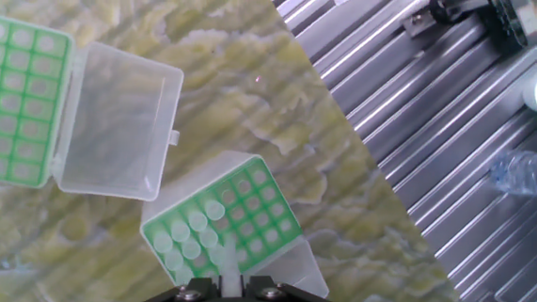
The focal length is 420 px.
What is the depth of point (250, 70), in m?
0.502
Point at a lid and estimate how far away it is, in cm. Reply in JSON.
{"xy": [118, 135], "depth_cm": 47.4}
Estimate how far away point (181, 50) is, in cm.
48.1
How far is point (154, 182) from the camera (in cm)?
40.3
